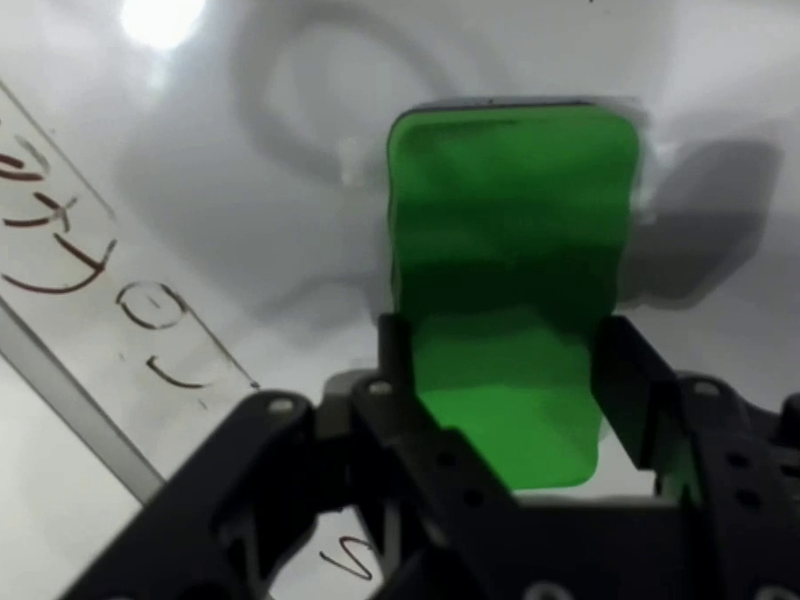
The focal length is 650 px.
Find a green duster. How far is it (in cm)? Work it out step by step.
Location: (514, 201)
Opposite edges: (393, 296), (616, 296)
Size in the image = 616 − 393 = 223 px
Actual size ≈ 5.6 cm
Depth = focal length × actual size ÷ size in the image = 650 × 5.6 ÷ 223 = 16.3 cm
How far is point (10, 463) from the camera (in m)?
0.223
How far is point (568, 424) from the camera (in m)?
0.174
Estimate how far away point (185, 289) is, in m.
0.189
